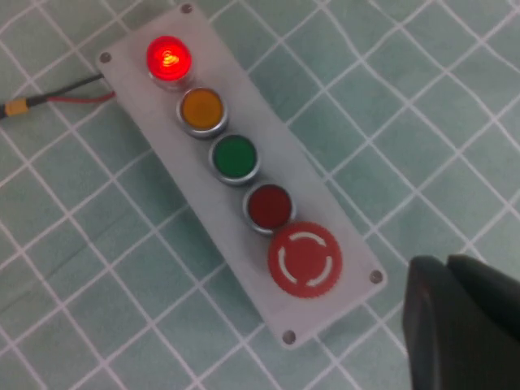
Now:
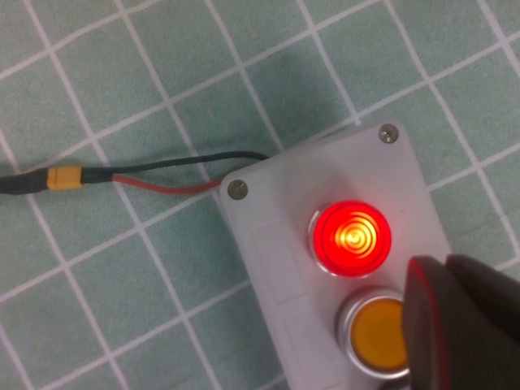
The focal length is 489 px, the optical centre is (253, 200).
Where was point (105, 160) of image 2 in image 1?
[41, 92]
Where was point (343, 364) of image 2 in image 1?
[188, 140]
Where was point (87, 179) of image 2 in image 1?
[30, 103]
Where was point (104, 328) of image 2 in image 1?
[61, 197]
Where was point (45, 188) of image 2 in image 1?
[5, 115]
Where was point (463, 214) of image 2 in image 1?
[280, 73]
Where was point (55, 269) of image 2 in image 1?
[21, 166]
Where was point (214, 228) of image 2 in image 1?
[120, 119]
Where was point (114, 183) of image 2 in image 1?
[48, 103]
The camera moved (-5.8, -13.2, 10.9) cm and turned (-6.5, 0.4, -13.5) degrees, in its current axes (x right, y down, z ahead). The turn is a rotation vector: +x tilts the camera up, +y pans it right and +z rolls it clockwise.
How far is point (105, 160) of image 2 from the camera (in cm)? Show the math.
In image 1: (41, 92)
Lens distortion: small
Corrected for the turn = (41, 92) rotated by (6.5, -0.4, 13.5) degrees = (68, -18)
Shift in y = -18 − 160 = -178 px
Pixels from centre = -18 − 200 = -218 px
Depth = (focal length × move down − pixels from centre × move ahead) ÷ shift = (489 × (-13.2) − (-218) × 10.9) ÷ (-178) = (-6454.8 − (-2376.2)) ÷ (-178) = -4078.6 ÷ (-178) = 22.9 cm
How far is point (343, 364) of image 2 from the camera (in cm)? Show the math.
In image 1: (188, 140)
Lens distortion: small
Corrected for the turn = (188, 140) rotated by (6.5, -0.4, 13.5) degrees = (206, 69)
Shift in y = 69 − 364 = -295 px
Pixels from centre = 69 − 200 = -131 px
Depth = (focal length × move down − pixels from centre × move ahead) ÷ shift = (489 × (-13.2) − (-131) × 10.9) ÷ (-295) = (-6454.8 − (-1427.9)) ÷ (-295) = -5026.9 ÷ (-295) = 17.0 cm
